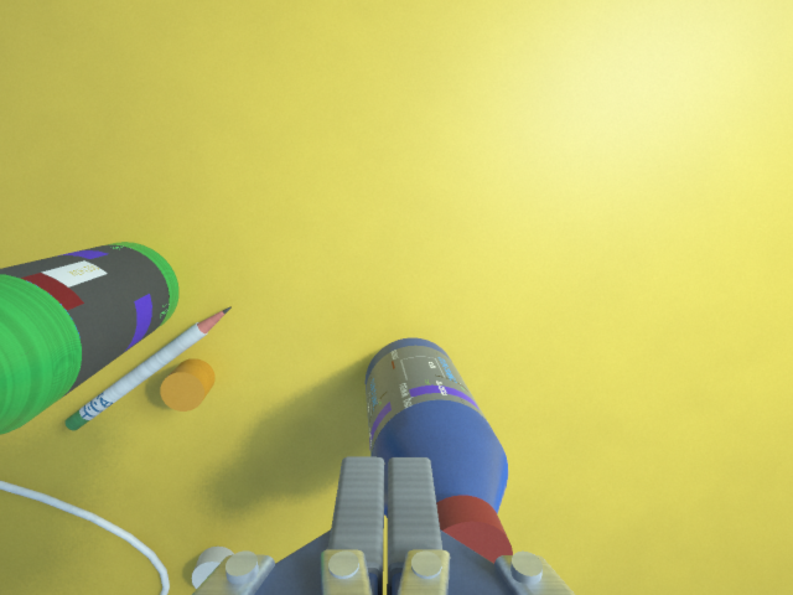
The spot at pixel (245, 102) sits 0.221 metres from the gripper's fingertips.
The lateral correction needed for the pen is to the left.
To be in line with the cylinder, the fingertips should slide 0.110 metres left.
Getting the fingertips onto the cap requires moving 0.113 metres left, 0.171 metres down and 0.151 metres forward.
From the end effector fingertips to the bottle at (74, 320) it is 0.136 metres.
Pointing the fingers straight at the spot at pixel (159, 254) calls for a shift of 0.127 metres left and 0.021 metres up.
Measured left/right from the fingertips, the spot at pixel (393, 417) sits 0.002 metres right.
